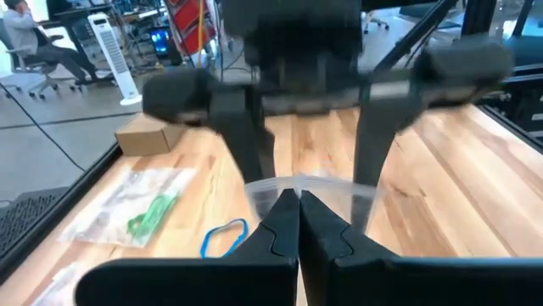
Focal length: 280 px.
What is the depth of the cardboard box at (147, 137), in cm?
56.0
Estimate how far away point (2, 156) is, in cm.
244.0
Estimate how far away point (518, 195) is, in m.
0.34
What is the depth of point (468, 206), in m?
0.33
